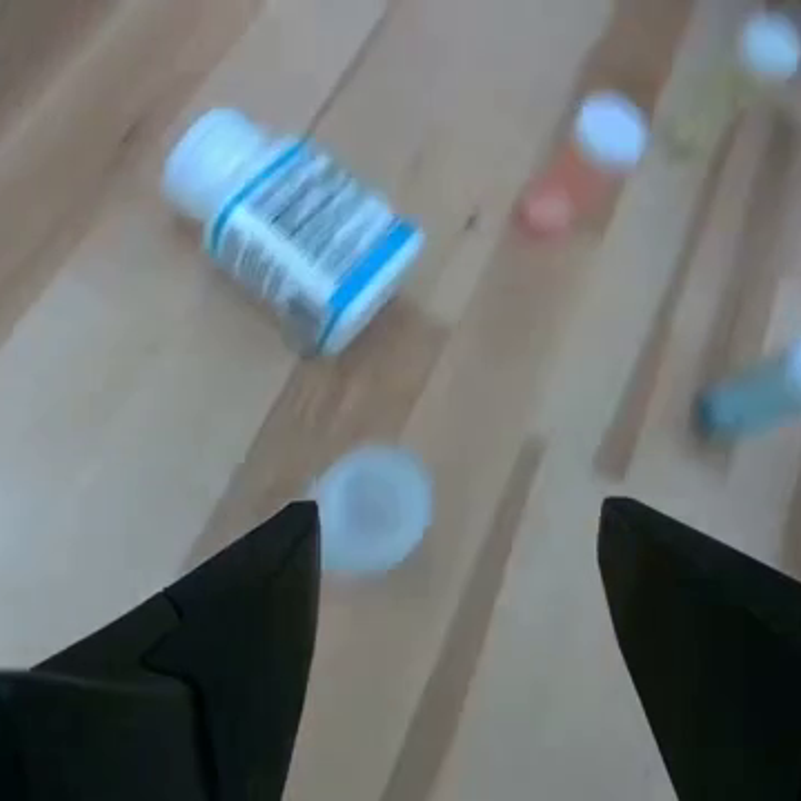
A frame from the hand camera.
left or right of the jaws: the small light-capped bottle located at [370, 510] left
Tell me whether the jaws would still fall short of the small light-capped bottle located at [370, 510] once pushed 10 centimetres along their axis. Nope.
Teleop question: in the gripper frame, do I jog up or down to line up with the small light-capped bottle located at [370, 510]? Down.
